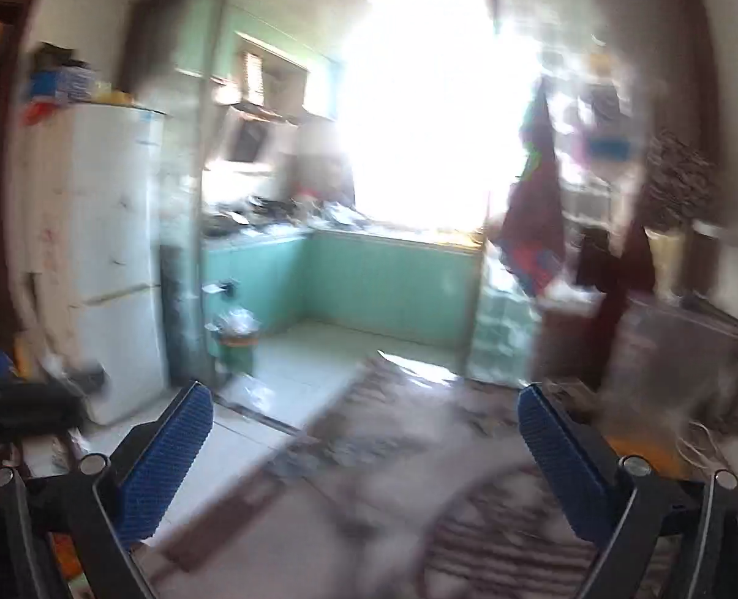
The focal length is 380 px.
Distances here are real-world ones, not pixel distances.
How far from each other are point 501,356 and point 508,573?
0.997 m

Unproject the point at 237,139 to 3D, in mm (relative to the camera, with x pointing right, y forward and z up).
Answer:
(-946, 2420, 1142)

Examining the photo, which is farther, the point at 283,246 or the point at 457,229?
the point at 457,229

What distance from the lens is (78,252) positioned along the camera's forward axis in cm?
118.9

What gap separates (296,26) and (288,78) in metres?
0.584

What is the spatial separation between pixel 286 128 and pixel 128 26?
157.8 centimetres

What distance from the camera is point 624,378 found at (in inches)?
18.38

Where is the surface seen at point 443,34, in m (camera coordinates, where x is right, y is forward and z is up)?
(0.604, 2.417, 2.103)

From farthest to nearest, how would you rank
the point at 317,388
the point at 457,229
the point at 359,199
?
the point at 359,199, the point at 457,229, the point at 317,388

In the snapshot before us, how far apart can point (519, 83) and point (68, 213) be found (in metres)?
1.702

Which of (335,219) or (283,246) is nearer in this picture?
(283,246)

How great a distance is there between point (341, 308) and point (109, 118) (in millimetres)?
2229

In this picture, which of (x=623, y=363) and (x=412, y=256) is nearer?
(x=623, y=363)

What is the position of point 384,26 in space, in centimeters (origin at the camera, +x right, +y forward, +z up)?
(12.9, 237.8, 212.6)

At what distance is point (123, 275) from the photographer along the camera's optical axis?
1.434m

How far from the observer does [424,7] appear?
2.076 meters

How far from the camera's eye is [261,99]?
276.2 centimetres

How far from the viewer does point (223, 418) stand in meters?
1.674

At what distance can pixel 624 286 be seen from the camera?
867 millimetres

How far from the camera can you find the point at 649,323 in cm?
45.6

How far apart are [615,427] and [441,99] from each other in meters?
3.003

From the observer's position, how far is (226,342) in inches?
77.28

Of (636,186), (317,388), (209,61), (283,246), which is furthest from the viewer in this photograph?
(283,246)
